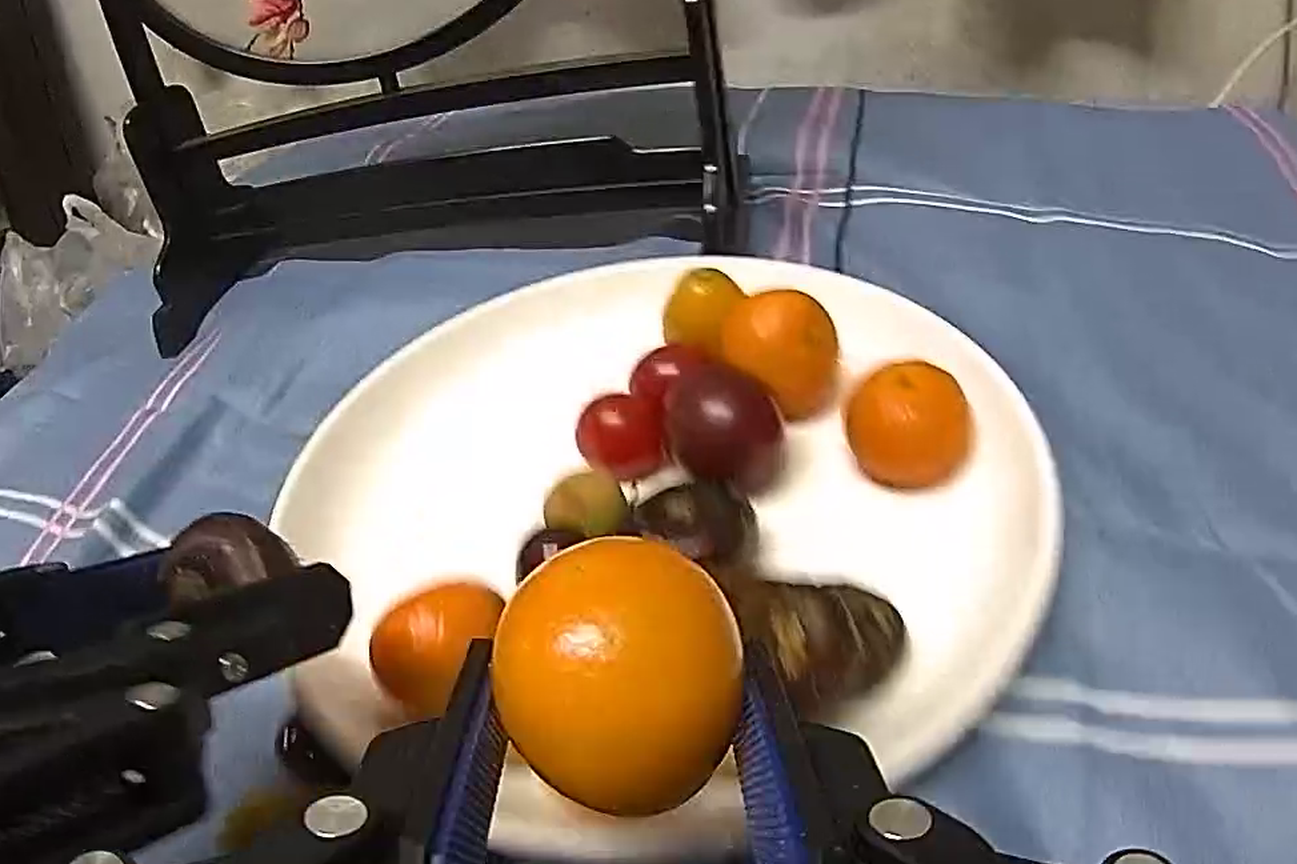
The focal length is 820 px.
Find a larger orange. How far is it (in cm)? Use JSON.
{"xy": [619, 646], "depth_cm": 9.7}
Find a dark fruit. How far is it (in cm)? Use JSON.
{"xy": [723, 418], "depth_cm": 26.1}
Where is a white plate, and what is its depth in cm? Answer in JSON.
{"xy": [427, 478], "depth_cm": 30.9}
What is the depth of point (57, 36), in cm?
117.0
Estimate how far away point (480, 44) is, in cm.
104.3
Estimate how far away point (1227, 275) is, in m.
0.332
